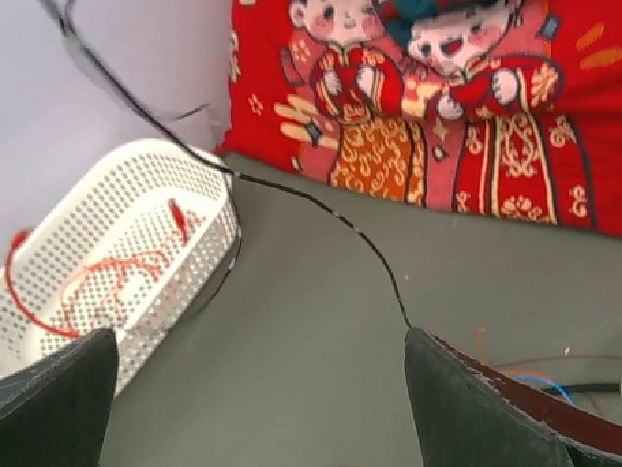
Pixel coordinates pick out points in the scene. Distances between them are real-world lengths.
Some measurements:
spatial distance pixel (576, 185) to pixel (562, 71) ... 11.7 cm
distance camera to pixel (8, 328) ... 65.1 cm
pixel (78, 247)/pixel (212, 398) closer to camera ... Pixel (212, 398)
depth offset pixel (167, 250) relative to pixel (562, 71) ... 24.4 cm
